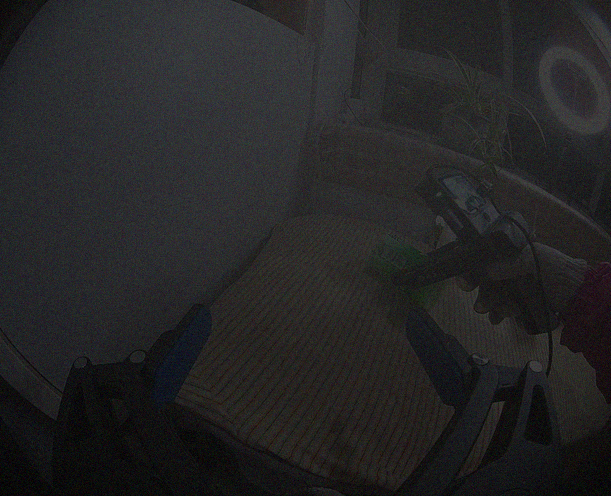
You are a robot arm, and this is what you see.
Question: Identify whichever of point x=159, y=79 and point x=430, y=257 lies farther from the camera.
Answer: Point x=430, y=257, I'd say.

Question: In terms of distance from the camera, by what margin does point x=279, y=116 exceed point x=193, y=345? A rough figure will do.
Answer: 29 cm behind.

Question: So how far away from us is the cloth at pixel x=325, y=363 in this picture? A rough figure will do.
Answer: That's 21 cm.

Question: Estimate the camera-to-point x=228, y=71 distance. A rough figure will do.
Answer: About 23 cm.

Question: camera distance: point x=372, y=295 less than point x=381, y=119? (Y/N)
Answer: Y

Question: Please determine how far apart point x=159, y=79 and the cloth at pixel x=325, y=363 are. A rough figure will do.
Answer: Somewhere around 33 cm.

